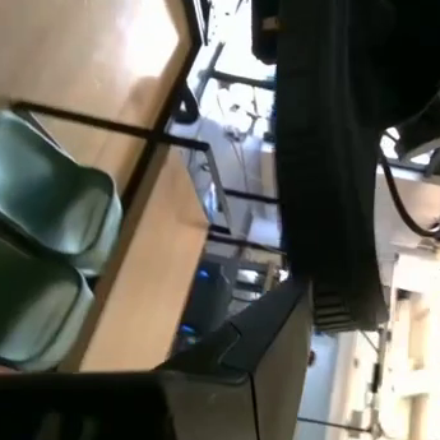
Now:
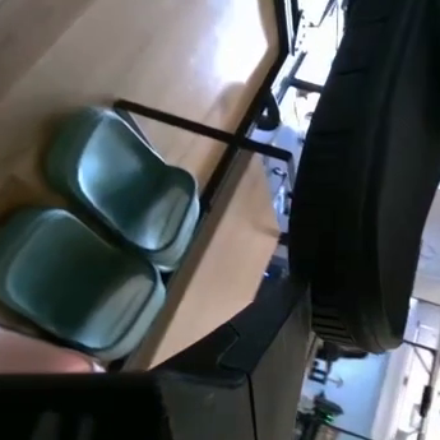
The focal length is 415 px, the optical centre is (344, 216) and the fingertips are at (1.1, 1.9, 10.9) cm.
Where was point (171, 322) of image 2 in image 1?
[98, 326]
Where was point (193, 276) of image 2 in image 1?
[117, 276]
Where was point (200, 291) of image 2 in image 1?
[128, 291]
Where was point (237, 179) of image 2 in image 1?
[156, 174]
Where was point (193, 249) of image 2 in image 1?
[117, 249]
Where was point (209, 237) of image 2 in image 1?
[131, 235]
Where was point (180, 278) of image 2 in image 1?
[106, 280]
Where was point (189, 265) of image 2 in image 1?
[113, 266]
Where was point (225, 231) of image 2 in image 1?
[147, 228]
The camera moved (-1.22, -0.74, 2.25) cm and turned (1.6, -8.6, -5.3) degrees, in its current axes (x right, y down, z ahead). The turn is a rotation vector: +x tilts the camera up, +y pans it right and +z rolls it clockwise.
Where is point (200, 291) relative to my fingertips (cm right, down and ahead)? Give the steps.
In image 1: (128, 291)
Lens distortion: small
Corrected for the turn = (128, 291) rotated by (-1.6, 8.6, 5.3) degrees = (195, 282)
Disparity in y = 282 - 291 = -9 px, too small to triangulate
Depth ≈ 33.8 cm
Right of the camera = (x - centre x) * depth / focal length = (200 - 344) * 33.8 / 415 = -11.7 cm
Down from the camera = (y - centre y) * depth / focal length = (291 - 216) * 33.8 / 415 = 6.1 cm
From the fingertips = (right, down, depth) - fingertips = (-11.7, 6.1, 33.8) - (1.1, 1.9, 10.9) = (-12.8, 4.2, 22.9) cm
Between the fingers? no
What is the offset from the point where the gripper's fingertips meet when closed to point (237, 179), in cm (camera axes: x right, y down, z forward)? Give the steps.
In image 1: (156, 174)
Lens distortion: small
Corrected for the turn = (156, 174) rotated by (-1.6, 8.6, 5.3) degrees = (231, 174)
Disparity in x = 231 - 237 = -6 px, too small to triangulate
Depth ≈ 35.2 cm
Right of the camera = (x - centre x) * depth / focal length = (237 - 344) * 35.2 / 415 = -9.1 cm
Down from the camera = (y - centre y) * depth / focal length = (179 - 216) * 35.2 / 415 = -3.1 cm
From the fingertips = (right, down, depth) - fingertips = (-9.1, -3.1, 35.2) - (1.1, 1.9, 10.9) = (-10.2, -5.0, 24.3) cm
Between the fingers? no
